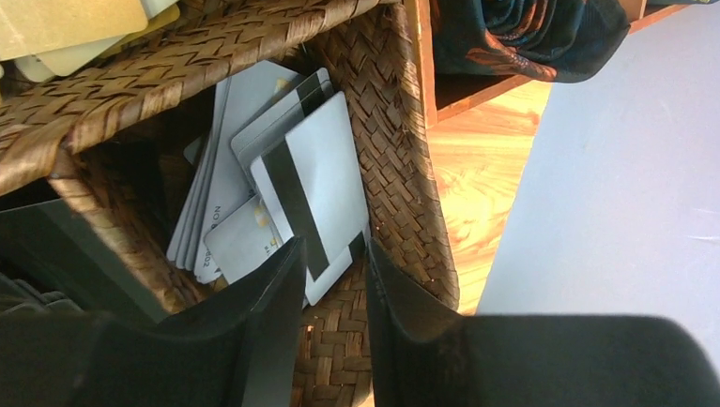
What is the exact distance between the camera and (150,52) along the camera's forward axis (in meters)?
0.123

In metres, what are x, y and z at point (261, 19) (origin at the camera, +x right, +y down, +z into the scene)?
(-0.029, -0.054, 0.116)

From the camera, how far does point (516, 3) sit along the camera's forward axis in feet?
0.621

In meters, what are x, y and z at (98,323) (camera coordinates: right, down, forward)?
(-0.022, 0.010, 0.033)

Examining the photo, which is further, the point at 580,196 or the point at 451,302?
the point at 580,196

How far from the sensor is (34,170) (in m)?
0.075

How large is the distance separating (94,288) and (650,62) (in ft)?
1.250

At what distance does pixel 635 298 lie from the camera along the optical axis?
0.333m

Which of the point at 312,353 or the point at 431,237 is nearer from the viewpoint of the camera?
the point at 431,237

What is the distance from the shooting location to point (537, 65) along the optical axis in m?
0.160

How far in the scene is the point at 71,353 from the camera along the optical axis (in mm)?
31

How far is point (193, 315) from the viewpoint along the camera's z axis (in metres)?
0.077

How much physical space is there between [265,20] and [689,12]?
324 mm

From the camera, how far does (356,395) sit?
0.182 metres

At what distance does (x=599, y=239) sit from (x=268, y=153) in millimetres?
312

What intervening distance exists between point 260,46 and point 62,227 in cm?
8.6

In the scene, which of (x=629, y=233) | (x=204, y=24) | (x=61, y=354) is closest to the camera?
(x=61, y=354)

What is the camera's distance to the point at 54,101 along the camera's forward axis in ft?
0.317

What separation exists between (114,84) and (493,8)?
0.167m

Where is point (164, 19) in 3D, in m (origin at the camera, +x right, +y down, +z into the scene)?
(-0.069, -0.066, 0.139)

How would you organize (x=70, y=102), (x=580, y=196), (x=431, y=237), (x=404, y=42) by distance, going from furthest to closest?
(x=580, y=196) > (x=431, y=237) > (x=404, y=42) > (x=70, y=102)

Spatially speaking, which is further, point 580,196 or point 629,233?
point 580,196

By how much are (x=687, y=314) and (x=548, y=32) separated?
0.829ft
